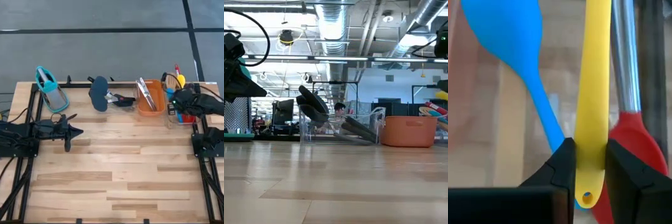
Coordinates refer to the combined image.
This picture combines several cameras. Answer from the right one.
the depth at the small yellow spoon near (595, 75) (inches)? 3.8 inches
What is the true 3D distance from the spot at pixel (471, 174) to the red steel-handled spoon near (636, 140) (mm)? 151 millimeters
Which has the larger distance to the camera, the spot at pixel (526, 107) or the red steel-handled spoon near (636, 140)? The spot at pixel (526, 107)
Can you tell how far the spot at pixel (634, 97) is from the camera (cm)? 16.4 centimeters
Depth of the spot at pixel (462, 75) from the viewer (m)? 0.206 meters
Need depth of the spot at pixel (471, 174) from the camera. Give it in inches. 7.5 inches
